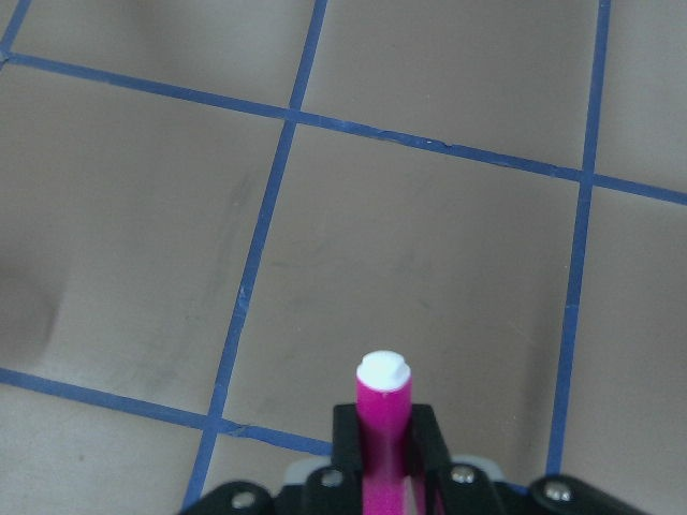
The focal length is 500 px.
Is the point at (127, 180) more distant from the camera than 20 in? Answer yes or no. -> no
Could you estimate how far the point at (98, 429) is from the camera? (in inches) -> around 13.5 in
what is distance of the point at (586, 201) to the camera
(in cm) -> around 38.5 cm
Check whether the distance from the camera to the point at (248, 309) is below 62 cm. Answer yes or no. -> yes
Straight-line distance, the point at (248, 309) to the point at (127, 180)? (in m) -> around 0.139 m
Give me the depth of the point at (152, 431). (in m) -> around 0.344 m
